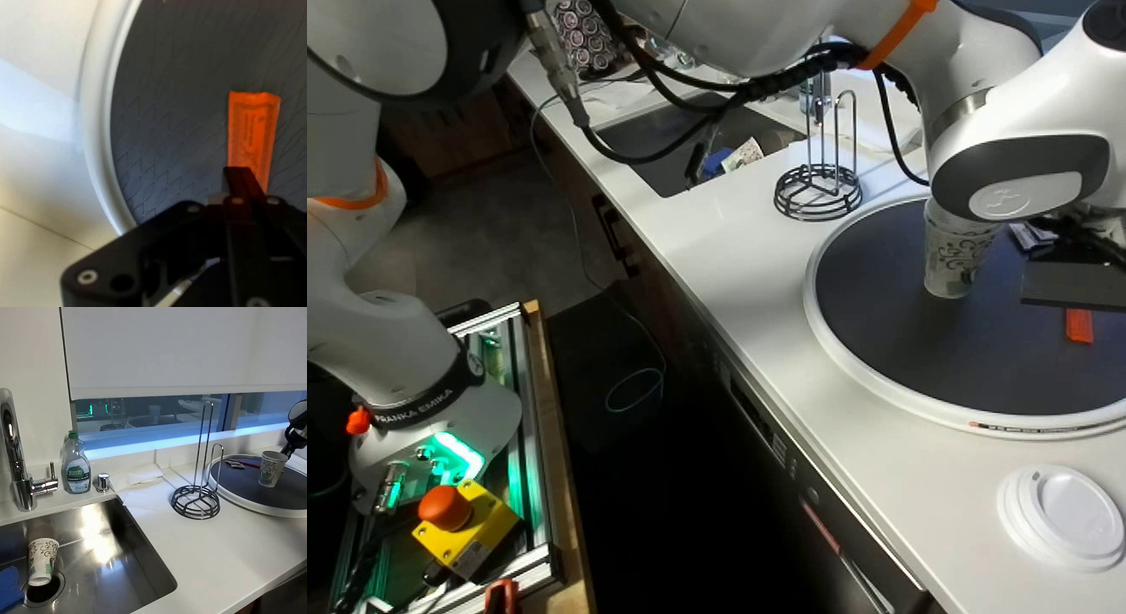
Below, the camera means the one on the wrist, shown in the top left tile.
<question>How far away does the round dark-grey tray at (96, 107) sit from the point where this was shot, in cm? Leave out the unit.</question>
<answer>19.3</answer>
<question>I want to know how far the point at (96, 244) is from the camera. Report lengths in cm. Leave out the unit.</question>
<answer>34.7</answer>
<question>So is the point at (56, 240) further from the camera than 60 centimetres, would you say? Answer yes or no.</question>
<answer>No</answer>
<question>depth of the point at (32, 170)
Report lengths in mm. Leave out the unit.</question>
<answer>288</answer>
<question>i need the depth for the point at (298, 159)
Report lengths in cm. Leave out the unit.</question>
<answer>18.2</answer>
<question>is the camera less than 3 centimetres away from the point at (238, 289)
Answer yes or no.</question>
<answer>No</answer>
